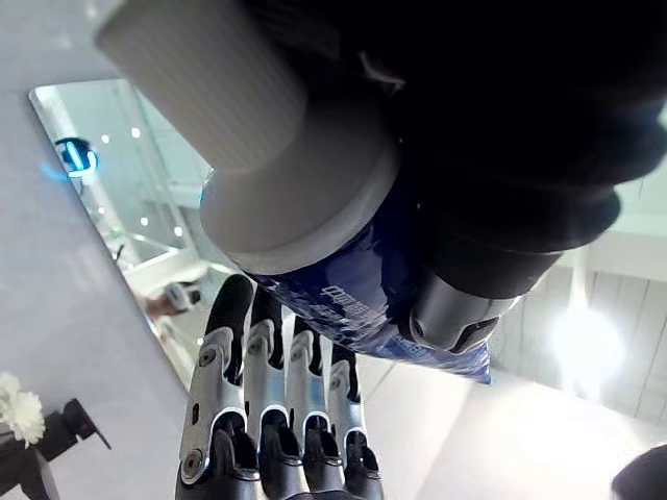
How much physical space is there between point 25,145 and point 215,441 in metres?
0.500

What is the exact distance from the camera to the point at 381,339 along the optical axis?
12.4 centimetres

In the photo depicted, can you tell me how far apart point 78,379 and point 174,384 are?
0.157m

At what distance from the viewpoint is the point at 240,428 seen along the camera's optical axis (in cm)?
12.9

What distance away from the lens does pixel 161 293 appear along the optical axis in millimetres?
556

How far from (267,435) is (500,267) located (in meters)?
0.115

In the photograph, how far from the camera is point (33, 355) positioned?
1.446ft

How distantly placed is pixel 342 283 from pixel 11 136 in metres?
0.532

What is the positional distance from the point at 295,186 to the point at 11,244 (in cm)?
53.7

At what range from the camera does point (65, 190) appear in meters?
0.438

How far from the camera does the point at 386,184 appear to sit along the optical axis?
0.072 meters

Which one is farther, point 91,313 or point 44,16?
point 91,313

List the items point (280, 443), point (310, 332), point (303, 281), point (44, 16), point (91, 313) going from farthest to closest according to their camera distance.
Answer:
point (91, 313) → point (44, 16) → point (310, 332) → point (280, 443) → point (303, 281)

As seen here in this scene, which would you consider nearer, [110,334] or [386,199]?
[386,199]

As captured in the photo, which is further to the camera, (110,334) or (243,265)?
(110,334)

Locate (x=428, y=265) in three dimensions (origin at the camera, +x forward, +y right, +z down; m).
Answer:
(0.090, 0.024, 0.002)

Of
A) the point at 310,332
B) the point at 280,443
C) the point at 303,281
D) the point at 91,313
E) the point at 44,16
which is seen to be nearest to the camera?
the point at 303,281

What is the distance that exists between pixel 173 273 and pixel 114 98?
282 millimetres

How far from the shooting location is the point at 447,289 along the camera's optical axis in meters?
0.088

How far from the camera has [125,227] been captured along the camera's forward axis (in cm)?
49.9

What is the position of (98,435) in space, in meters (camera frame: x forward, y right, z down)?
(0.519, -0.403, 0.290)

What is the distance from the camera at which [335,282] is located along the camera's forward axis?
94 millimetres

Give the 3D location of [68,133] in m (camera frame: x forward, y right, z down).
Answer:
(0.429, -0.375, -0.172)
